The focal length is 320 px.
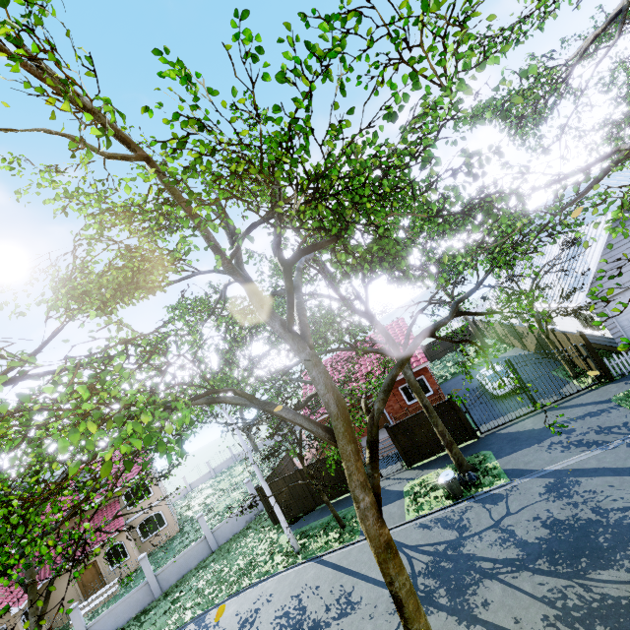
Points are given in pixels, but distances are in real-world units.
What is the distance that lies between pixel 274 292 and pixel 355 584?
37.1 feet

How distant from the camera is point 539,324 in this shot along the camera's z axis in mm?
17328

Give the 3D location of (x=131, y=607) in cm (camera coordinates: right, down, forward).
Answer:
(-1081, 1724, 1855)

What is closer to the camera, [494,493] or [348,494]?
[494,493]

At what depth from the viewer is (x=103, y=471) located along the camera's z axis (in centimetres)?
252

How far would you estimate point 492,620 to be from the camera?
7984 millimetres

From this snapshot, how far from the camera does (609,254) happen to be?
1631 cm

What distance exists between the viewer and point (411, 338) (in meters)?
24.3

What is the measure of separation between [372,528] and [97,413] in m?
5.05

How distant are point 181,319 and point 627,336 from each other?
21.3 metres

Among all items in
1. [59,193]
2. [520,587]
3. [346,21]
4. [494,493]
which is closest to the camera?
[346,21]

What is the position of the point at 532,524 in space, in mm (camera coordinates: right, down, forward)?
(6907, 6656, 10023)

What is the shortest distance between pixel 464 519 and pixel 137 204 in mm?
14727

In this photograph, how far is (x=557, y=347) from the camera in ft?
56.2

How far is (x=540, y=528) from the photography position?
972 cm

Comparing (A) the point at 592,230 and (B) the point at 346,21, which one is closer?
(B) the point at 346,21

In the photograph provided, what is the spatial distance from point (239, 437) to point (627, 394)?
17.6m

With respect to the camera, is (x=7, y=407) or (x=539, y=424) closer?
(x=7, y=407)

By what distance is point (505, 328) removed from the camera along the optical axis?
26656 millimetres

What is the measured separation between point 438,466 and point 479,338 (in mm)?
19219

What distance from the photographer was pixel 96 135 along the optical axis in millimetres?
3186

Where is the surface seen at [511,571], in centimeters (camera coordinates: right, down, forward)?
(556, 726, 892)

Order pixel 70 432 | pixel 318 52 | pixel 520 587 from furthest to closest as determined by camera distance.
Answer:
1. pixel 520 587
2. pixel 318 52
3. pixel 70 432
